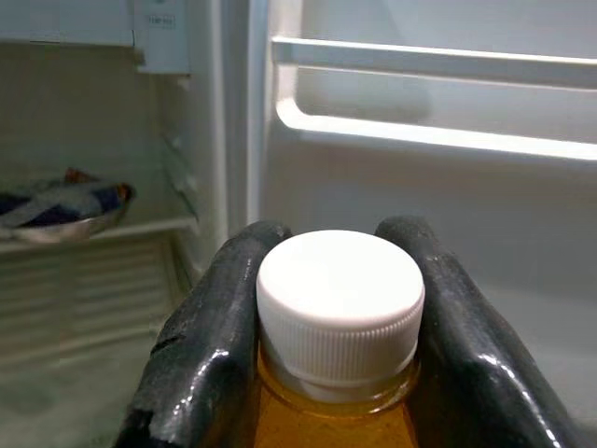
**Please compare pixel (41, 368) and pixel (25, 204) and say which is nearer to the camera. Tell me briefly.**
It looks like pixel (25, 204) is nearer.

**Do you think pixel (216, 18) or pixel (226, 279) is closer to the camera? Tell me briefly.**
It looks like pixel (226, 279) is nearer.

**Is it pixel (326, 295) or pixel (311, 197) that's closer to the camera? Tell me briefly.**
pixel (326, 295)

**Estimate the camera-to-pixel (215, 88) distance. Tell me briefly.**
Its depth is about 0.288 meters.

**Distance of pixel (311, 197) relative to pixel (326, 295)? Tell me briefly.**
Just about 0.182 meters.

